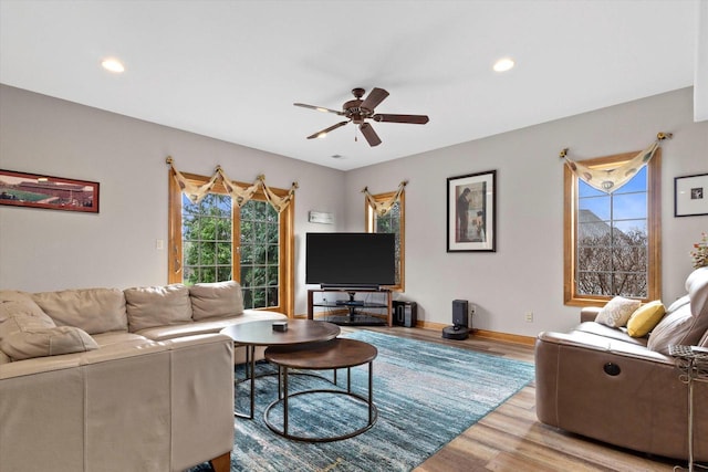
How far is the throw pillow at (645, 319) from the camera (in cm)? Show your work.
Edge pixels: (661, 301), (629, 336)
Physical size: about 35.8 cm
Size in pixels = sqrt((661 - 629)^2 + (336 - 301)^2) = 47 px
Focal length: about 370 px
Depth = focal length * physical size / size in pixels = 370 * 35.8 / 47 = 281.8 cm
